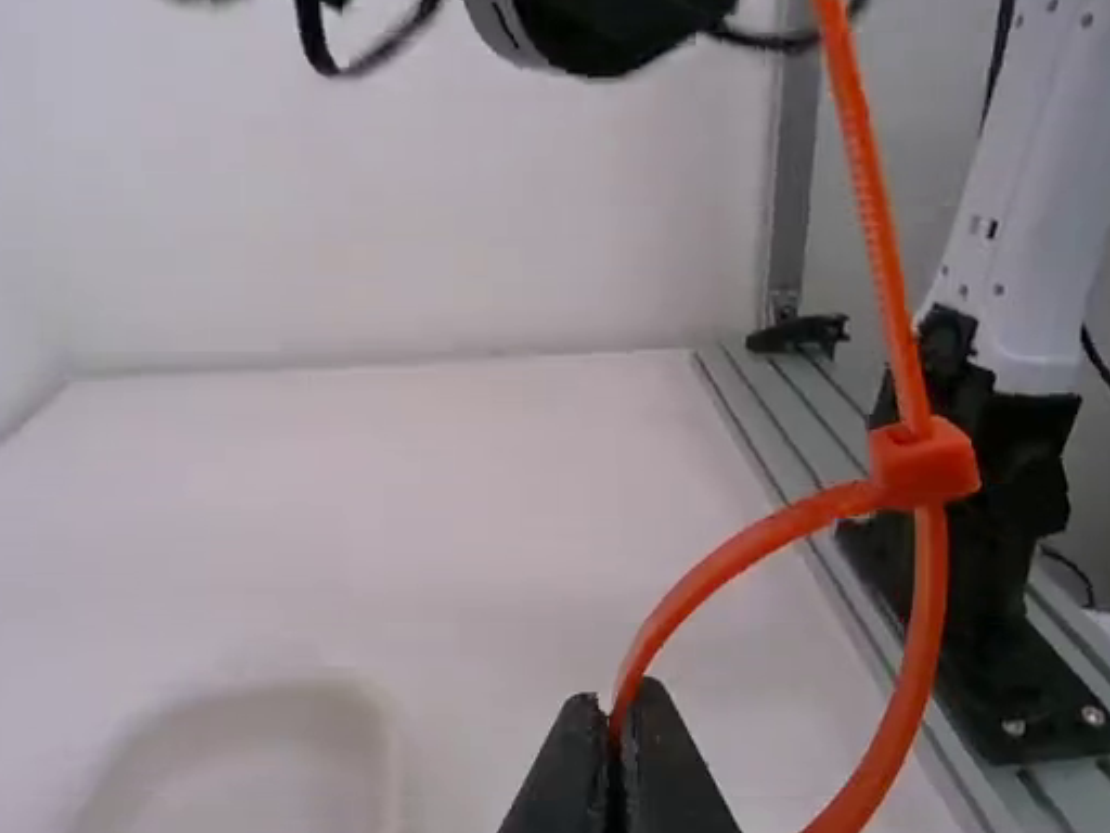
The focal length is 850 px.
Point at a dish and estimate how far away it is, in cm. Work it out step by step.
Position in the image: (226, 764)
Edge pixels: (83, 808), (397, 808)
Size in the image = 397 − 83 = 314 px
True size ≈ 14.4 cm
Distance from the camera = focal length × true size / size in the image = 850 × 14.4 / 314 = 39.0 cm
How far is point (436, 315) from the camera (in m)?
0.95
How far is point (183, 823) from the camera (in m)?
0.39
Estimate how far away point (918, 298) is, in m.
0.95
